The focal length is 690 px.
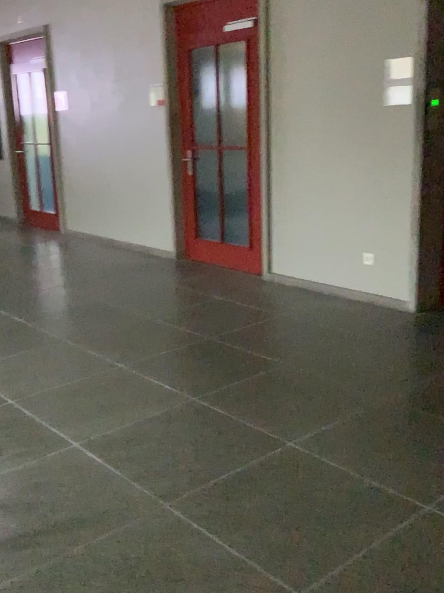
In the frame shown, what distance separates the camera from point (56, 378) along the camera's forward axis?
3880 mm

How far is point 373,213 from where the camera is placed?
4911mm

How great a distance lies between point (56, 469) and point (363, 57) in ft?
11.2

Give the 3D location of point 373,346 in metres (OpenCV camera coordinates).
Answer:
(0.92, 0.30, 4.22)

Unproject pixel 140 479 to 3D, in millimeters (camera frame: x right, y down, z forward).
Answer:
(-330, 736, 2794)

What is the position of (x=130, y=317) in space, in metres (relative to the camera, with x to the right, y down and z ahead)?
(-0.66, 0.15, 4.93)

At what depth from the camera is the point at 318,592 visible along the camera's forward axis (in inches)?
83.6

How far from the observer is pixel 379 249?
4.93 meters

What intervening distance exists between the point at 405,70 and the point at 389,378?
6.84ft

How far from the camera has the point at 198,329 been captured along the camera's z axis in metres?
4.62

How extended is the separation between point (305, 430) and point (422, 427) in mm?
523

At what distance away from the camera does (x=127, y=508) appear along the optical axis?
2.59 metres

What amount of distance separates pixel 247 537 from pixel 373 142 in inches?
126

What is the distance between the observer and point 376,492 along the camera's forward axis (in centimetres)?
265

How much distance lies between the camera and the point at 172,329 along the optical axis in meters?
4.64

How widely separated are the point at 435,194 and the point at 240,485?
2.88 m

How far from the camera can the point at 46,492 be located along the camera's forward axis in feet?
8.86
